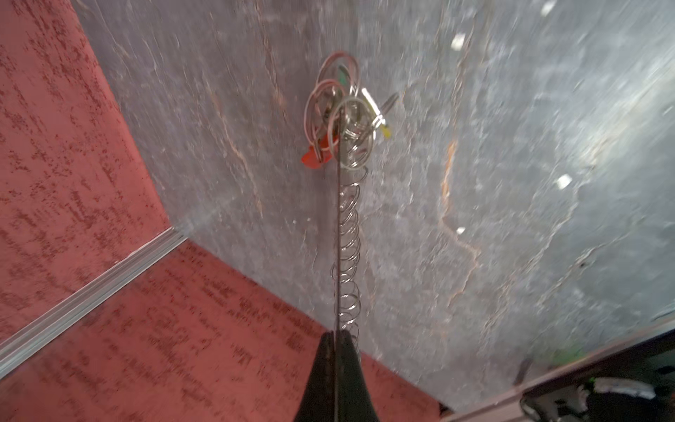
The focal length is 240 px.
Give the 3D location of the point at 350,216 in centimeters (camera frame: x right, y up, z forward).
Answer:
(1.8, -0.8, 27.8)

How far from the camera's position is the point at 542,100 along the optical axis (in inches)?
5.84

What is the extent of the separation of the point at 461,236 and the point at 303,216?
0.625ft

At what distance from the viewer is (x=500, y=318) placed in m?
0.255

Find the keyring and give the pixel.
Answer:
(349, 256)

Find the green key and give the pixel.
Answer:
[343,76]

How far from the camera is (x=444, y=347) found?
1.078ft

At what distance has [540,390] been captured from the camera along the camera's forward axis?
0.278 meters

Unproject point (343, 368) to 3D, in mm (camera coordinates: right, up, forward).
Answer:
(3, -46, 74)

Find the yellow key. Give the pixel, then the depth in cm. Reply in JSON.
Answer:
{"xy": [385, 131], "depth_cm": 19.9}

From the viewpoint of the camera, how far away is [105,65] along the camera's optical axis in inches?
14.14

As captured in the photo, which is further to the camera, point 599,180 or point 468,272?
point 468,272

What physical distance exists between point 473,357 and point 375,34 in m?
0.361

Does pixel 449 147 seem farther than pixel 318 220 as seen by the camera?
No

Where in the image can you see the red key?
[314, 158]

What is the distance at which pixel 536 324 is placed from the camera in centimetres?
23.7

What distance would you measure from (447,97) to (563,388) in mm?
334

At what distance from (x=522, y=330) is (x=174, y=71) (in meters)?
0.488

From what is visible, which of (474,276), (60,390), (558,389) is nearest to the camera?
(474,276)

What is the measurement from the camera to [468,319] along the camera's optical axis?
0.278 metres

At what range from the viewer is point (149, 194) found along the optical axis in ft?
1.810
